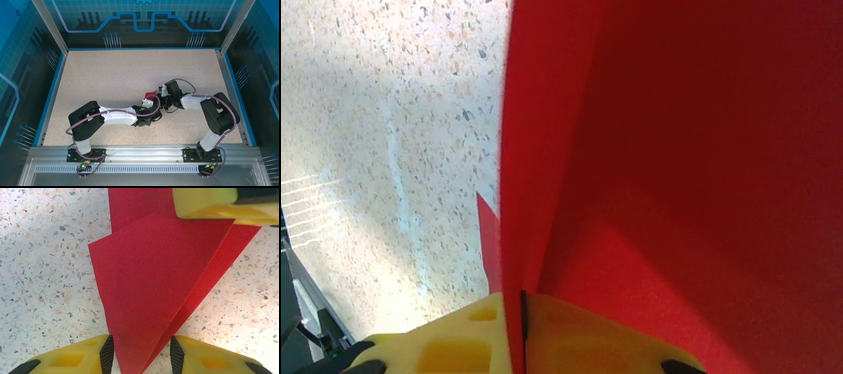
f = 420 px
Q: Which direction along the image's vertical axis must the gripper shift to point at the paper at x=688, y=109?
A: Up
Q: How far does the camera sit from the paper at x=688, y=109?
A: Roughly 0.088 m
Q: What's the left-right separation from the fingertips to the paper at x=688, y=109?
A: Right by 0.035 m
